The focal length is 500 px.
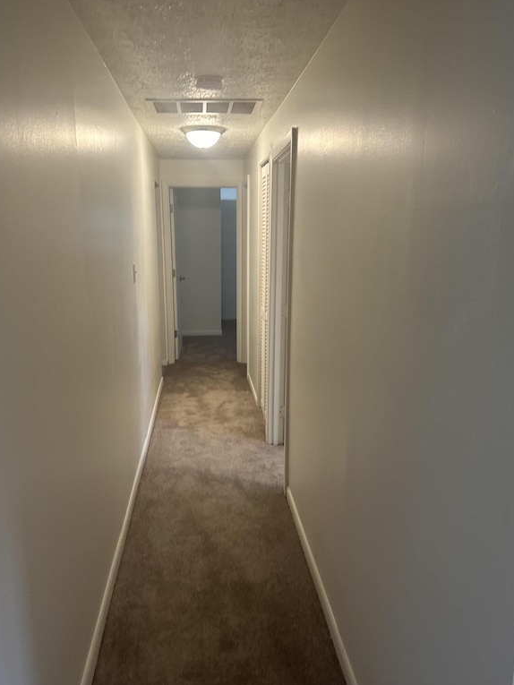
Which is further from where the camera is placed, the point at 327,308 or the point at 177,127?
the point at 177,127

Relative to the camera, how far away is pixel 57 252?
146cm

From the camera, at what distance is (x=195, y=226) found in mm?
6987

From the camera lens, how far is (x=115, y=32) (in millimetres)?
1917

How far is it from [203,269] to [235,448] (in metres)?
3.96

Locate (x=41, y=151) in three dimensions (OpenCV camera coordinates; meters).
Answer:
(-0.57, -0.51, 1.33)

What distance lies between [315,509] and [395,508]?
1.04 metres

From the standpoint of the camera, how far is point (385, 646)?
1427 millimetres

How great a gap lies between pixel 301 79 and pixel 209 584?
2.44 m

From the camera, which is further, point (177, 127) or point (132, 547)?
point (177, 127)

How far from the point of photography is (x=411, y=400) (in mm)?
1227

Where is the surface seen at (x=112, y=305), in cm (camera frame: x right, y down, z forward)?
(-69, -18, 239)

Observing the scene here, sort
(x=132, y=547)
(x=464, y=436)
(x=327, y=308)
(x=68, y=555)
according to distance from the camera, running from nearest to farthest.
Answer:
(x=464, y=436) → (x=68, y=555) → (x=327, y=308) → (x=132, y=547)

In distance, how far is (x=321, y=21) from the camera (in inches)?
71.8

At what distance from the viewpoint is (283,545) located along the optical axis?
2607mm

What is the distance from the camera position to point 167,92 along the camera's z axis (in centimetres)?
273

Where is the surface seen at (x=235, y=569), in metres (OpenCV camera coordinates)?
(-0.10, 1.10, 2.41)

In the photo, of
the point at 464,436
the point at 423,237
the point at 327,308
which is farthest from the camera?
the point at 327,308

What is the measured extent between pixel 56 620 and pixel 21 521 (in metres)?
0.47

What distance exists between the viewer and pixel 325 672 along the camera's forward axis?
1859 mm

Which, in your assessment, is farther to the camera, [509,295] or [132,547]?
[132,547]

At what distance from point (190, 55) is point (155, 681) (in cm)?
248

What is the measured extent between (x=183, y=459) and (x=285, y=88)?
95.9 inches
